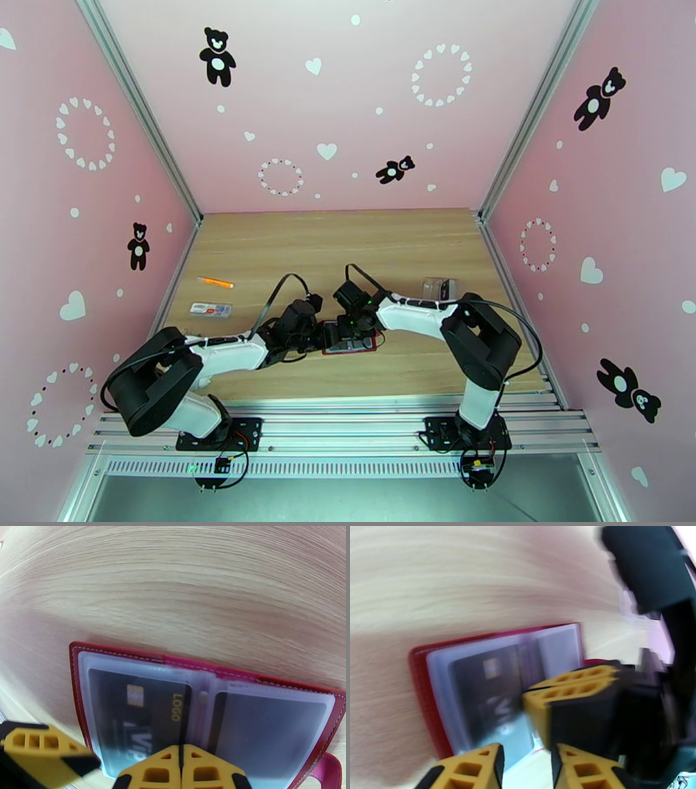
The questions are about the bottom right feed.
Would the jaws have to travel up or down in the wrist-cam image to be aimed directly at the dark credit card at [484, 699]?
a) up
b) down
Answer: a
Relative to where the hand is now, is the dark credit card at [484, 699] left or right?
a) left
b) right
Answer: a
